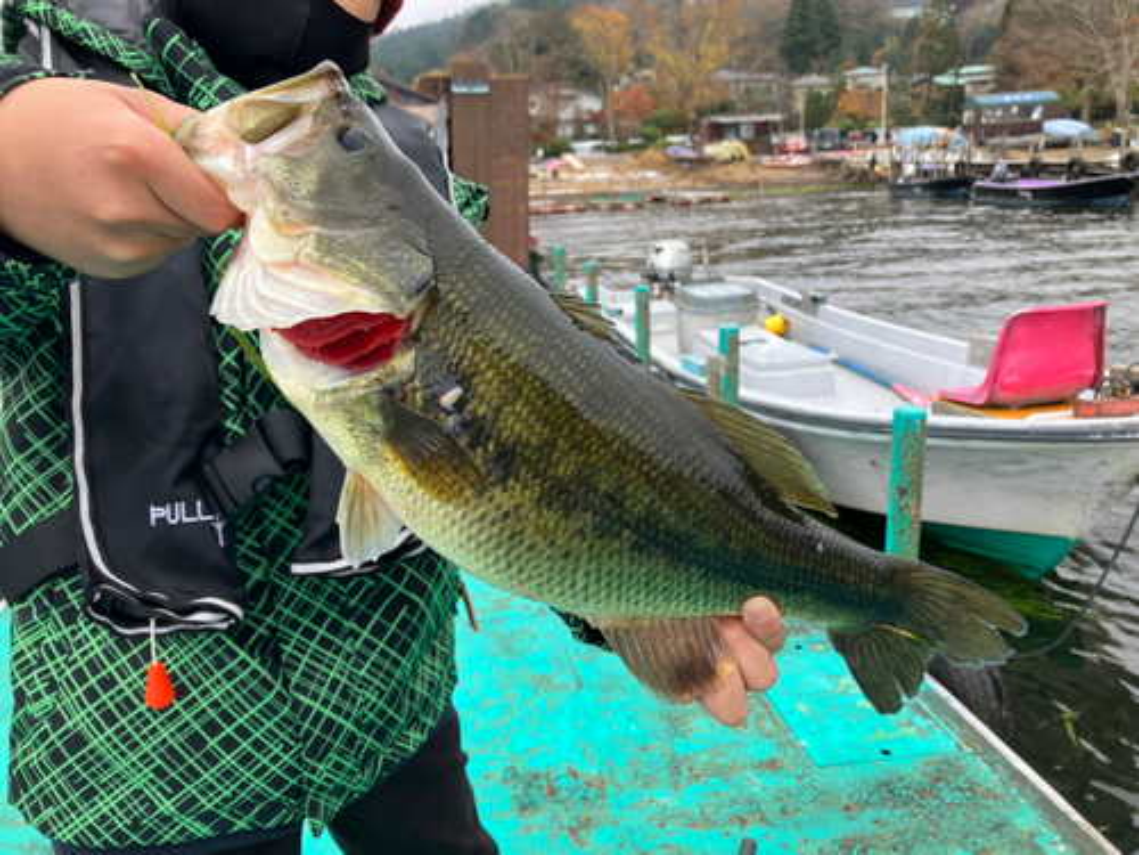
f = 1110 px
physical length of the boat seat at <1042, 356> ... 0.5 meters
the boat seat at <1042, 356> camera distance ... 3.1 meters
